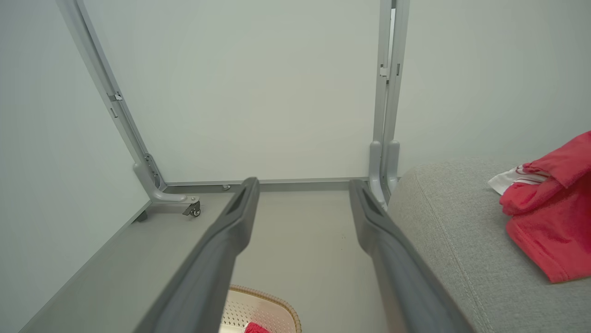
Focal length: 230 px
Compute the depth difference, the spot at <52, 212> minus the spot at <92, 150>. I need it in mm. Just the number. -116
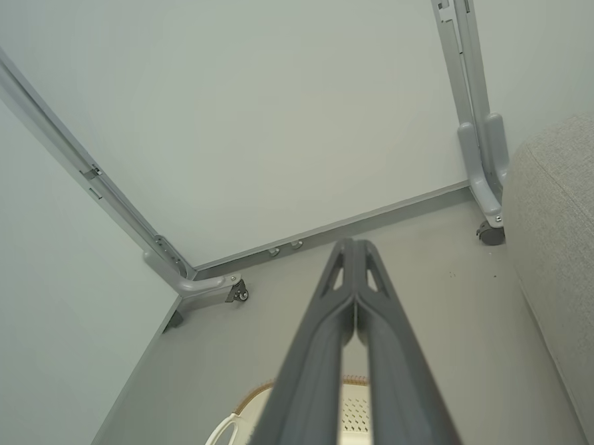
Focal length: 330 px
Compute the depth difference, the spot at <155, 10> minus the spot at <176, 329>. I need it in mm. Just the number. -360
